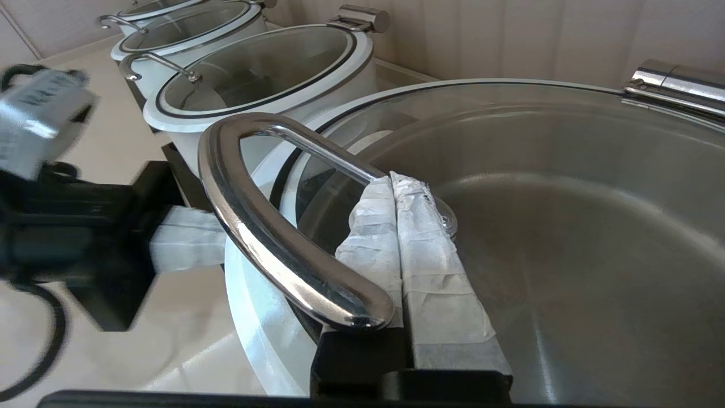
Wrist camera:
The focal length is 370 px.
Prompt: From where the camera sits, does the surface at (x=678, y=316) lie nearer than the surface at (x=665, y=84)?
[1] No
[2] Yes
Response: 2

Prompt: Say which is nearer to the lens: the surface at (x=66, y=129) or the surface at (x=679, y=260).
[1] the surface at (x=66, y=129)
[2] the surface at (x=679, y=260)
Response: 1

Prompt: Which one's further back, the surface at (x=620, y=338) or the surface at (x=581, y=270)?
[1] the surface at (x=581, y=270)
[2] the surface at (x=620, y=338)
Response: 1

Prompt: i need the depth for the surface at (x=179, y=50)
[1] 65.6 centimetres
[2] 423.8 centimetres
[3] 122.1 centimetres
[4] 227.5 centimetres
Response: 1

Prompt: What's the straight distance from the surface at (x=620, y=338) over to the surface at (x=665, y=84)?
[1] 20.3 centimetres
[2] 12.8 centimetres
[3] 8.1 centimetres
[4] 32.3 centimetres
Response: 1

